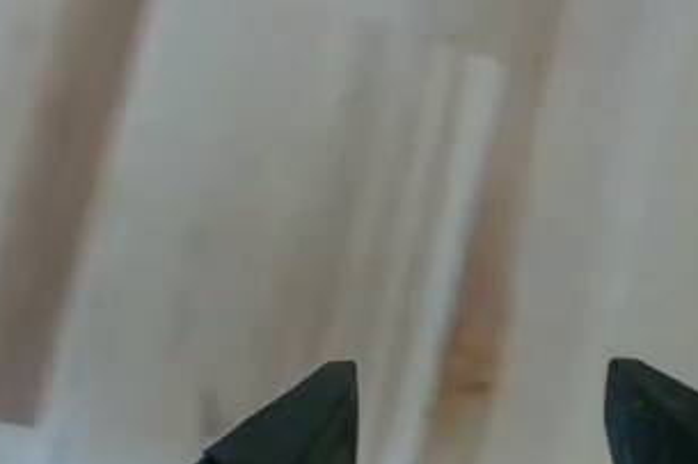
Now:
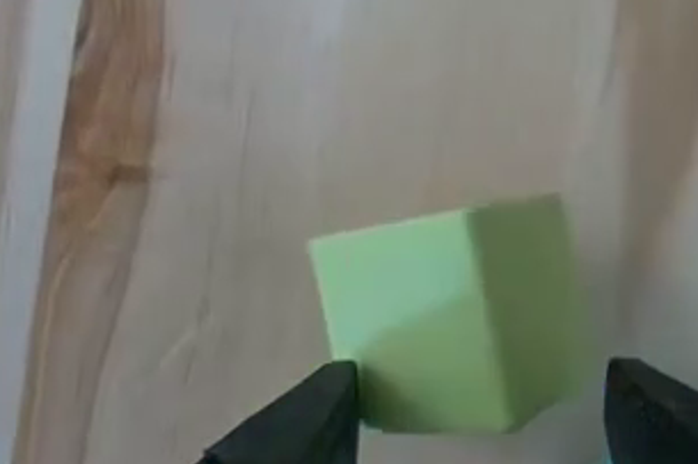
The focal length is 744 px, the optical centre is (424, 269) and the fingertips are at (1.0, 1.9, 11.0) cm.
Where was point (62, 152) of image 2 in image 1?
[437, 368]
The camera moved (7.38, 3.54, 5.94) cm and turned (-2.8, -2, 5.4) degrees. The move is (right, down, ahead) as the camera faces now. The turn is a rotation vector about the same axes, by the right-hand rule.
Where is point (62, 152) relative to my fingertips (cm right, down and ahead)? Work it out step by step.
In image 1: (437, 368)
Lens distortion: small
With the camera's turn undone = (437, 368) rotated by (2.8, 2, -5.4) degrees = (470, 328)
Parallax in x = 470 - 62 = 408 px
Pixels from centre = 470 - 424 = 46 px
Depth = (focal length · move right - pixels from centre · move ahead) / parallax = (744 · 7.38 - 46 · 5.94) / 408 = (5490.72 - 273.24) / 408 = 5217.48 / 408 = 12.8 cm
Right of the camera = (x - centre x) · depth / focal length = (62 - 424) · 12.8 / 744 = -6.2 cm
Down from the camera = (y - centre y) · depth / focal length = (152 - 269) · 12.8 / 744 = -2.0 cm
Offset = (right, down, depth) - fingertips = (-6.2, -2.0, 12.8) - (1.0, 1.9, 11.0) = (-7.2, -3.9, 1.8) cm
Between the fingers? no
